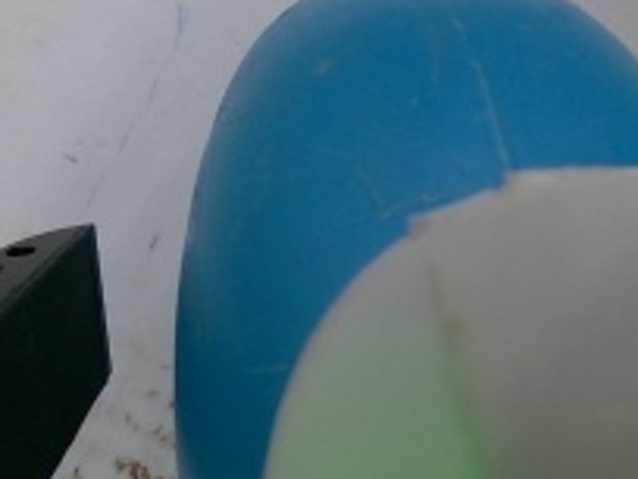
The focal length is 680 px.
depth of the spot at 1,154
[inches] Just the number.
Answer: 8.8
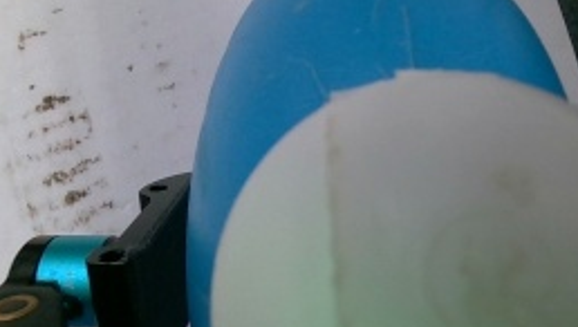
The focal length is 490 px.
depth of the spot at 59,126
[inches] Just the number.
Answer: 9.1
